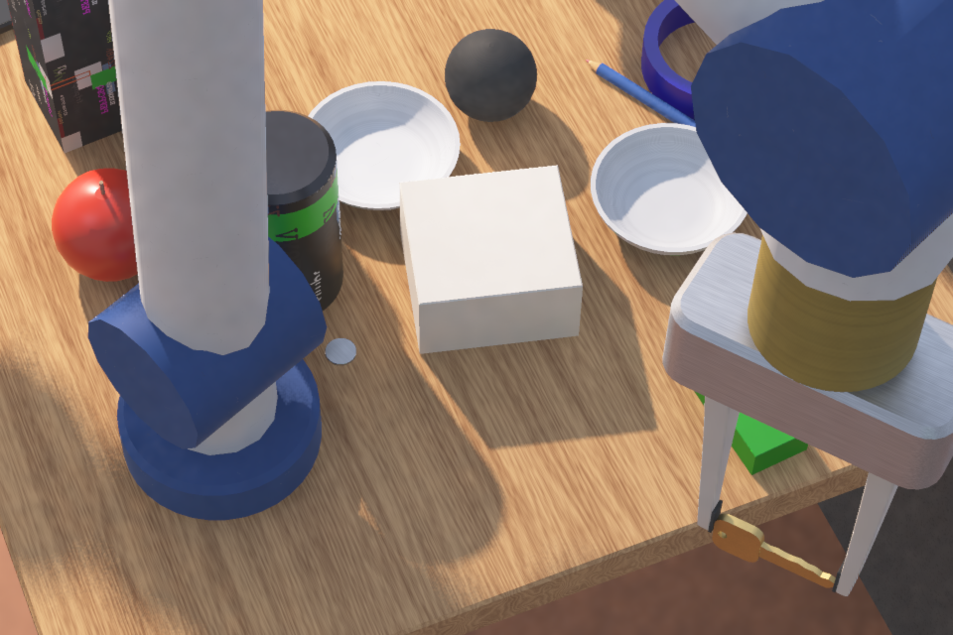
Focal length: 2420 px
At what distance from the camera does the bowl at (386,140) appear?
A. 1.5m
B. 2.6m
A
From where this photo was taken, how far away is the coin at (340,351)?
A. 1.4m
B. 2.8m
A
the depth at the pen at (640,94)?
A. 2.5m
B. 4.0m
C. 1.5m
C
